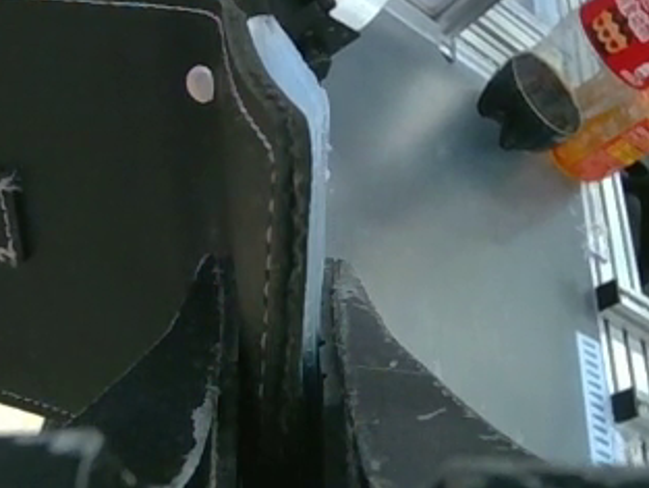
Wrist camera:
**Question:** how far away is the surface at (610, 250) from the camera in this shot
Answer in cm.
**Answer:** 101.0 cm

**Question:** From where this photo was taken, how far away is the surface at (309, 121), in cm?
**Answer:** 11.4 cm

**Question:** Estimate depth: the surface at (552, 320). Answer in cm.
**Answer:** 87.3 cm

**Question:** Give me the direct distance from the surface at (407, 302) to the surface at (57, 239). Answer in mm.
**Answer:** 572 mm

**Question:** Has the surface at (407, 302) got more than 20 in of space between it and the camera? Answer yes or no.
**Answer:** Yes

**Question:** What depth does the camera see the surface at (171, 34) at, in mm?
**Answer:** 154 mm

